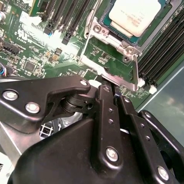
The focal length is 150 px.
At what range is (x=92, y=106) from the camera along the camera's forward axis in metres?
0.113

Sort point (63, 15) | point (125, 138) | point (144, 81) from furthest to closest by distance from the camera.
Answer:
point (144, 81) → point (63, 15) → point (125, 138)

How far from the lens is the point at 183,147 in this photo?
98 mm

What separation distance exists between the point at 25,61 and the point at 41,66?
0.020 metres

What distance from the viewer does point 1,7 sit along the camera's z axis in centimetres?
15.7

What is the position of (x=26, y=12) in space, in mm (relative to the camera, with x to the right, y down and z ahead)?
(-71, -86, 164)

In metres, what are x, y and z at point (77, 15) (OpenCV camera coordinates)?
(-0.016, -0.082, 0.162)

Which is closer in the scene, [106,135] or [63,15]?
[106,135]

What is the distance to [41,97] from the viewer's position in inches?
3.11

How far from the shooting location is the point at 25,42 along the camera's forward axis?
0.595 feet

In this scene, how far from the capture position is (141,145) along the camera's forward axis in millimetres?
77

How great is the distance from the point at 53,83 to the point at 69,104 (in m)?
0.021

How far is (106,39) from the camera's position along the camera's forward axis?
0.173 meters

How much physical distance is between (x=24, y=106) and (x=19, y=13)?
0.141 meters

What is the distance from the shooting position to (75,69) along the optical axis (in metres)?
0.200

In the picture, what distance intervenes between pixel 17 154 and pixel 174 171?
8.4 cm

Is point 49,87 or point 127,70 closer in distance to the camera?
point 49,87
